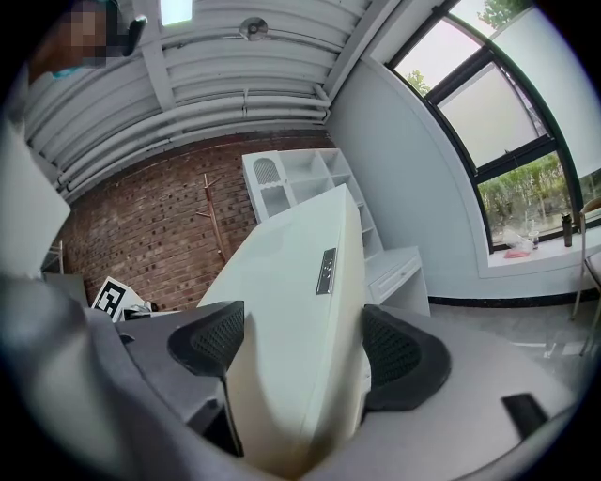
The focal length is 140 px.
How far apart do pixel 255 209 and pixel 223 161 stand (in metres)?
0.795

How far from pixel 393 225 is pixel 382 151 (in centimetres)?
78.8

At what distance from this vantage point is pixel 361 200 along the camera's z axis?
4.362 feet

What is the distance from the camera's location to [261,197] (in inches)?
39.36

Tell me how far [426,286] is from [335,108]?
94.36 inches

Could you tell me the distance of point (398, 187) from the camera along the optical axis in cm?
120.0

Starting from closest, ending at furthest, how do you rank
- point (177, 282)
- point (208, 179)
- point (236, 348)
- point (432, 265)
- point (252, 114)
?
point (236, 348), point (208, 179), point (177, 282), point (432, 265), point (252, 114)

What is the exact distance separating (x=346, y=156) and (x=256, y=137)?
1.149m

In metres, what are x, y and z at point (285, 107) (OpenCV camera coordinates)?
(-0.181, -1.474, 1.288)

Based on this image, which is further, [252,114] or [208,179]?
[252,114]

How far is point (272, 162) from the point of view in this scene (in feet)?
3.562

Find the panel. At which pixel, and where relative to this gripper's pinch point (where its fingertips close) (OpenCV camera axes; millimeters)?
(291,329), offset (1, 0, -34)

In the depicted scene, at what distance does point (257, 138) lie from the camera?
1454mm

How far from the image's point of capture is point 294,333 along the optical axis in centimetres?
6.9

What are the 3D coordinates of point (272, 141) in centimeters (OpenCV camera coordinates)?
(-34.8, -114.5, 150.5)

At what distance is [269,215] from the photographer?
3.297 ft

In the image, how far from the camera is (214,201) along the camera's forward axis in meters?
1.184

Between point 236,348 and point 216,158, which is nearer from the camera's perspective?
point 236,348
